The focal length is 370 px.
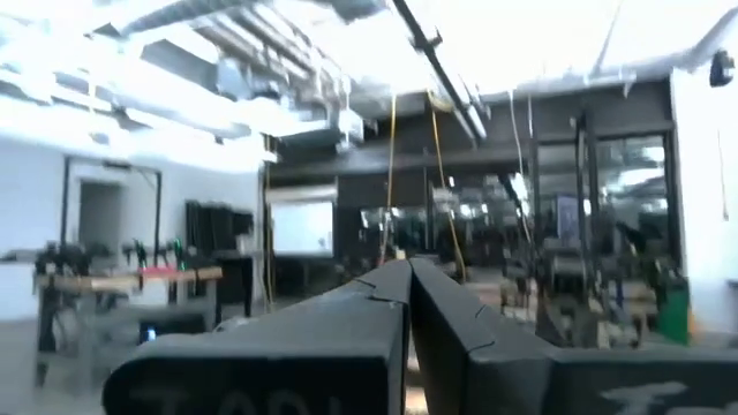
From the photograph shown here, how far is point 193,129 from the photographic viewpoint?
5.19 metres

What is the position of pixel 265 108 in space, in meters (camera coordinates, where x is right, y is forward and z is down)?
(-1.427, 4.975, -1.365)

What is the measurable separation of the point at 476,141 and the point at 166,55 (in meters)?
3.91

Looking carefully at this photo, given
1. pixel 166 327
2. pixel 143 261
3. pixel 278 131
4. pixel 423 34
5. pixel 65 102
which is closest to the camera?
pixel 166 327

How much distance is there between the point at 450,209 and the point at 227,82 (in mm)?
3265

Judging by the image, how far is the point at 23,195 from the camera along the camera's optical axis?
393.2 cm

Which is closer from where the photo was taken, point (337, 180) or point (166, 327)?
point (166, 327)

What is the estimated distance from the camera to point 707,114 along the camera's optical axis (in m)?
3.91

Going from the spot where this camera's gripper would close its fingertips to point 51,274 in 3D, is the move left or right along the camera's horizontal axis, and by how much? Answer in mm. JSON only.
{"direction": "left", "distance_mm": 2672}

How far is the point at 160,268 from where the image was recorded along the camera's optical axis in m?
3.81

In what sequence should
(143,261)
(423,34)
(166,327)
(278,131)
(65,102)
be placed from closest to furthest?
(166,327) < (423,34) < (143,261) < (65,102) < (278,131)

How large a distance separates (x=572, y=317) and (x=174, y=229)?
16.938 feet

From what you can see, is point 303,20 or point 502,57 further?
point 502,57

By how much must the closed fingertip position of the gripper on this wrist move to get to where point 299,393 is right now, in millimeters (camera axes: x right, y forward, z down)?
(-17, -75, -2)

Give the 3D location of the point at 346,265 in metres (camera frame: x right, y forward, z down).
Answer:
(-0.375, 5.361, 0.781)

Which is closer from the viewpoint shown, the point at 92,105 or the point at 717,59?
the point at 717,59

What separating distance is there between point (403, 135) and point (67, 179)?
4.19m

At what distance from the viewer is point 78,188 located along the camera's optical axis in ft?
13.83

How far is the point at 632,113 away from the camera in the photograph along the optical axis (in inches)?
173.43

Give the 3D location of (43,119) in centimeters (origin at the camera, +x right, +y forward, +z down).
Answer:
(-368.7, 413.4, -102.8)

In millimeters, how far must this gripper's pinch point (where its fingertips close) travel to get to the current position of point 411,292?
24

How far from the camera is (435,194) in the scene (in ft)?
16.89

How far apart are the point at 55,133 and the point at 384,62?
12.631 ft

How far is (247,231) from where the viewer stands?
5.32m

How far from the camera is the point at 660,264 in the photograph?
1.78m

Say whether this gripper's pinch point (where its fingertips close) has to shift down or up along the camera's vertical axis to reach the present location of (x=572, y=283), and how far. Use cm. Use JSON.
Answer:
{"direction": "down", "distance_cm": 8.8}

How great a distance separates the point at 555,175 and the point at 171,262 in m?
4.55
